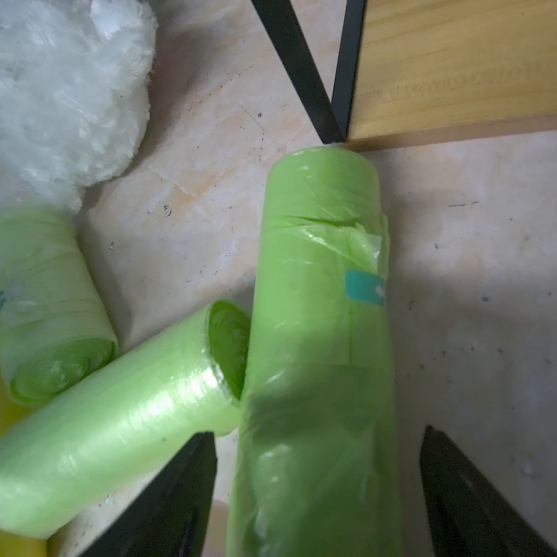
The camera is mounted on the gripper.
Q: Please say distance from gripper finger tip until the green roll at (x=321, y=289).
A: 4.6 centimetres
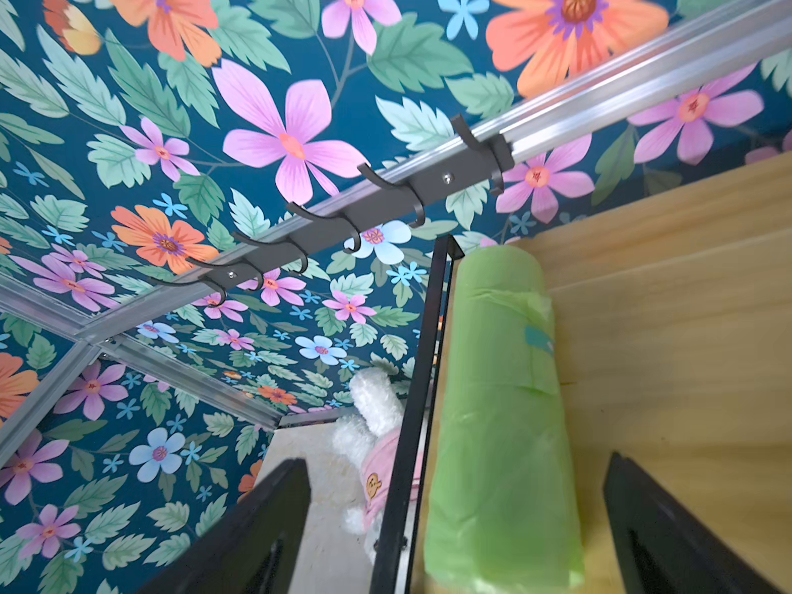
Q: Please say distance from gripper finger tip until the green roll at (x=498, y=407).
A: 4.1 centimetres
